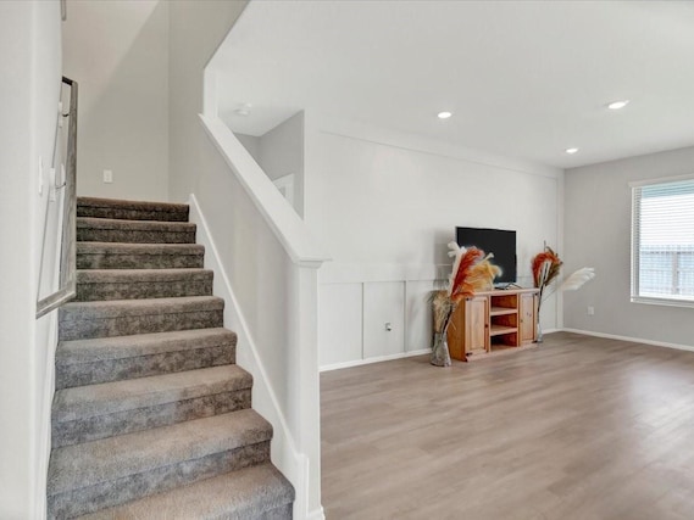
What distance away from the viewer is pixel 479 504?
1.98 metres

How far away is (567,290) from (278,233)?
6.25m

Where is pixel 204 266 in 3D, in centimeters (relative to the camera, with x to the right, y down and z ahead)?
(-105, 4, 282)

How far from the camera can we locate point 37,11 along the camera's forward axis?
1177 millimetres

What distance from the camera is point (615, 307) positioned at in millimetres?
6116

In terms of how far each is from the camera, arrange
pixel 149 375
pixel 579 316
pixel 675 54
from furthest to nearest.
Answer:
1. pixel 579 316
2. pixel 675 54
3. pixel 149 375

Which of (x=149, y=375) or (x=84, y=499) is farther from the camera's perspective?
(x=149, y=375)

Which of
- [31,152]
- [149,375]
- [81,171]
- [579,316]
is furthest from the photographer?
[579,316]

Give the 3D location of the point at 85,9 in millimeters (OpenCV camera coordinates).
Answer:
(-2572, -2471, 3751)

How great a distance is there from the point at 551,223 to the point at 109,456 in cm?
688

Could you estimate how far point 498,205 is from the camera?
5.87 m

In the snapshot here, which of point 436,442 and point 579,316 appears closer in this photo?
point 436,442

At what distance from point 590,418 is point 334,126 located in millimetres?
3549

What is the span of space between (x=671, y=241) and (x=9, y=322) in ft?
23.0

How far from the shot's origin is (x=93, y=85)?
3752mm

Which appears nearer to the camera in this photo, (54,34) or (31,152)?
(31,152)

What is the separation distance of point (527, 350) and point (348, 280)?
281 cm

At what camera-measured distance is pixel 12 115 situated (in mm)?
989

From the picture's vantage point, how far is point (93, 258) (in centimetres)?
247

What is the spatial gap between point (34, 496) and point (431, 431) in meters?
2.31

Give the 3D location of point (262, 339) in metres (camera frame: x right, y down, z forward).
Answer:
(-0.44, 0.41, 2.02)

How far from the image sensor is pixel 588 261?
21.2ft

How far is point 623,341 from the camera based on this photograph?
5.92 meters
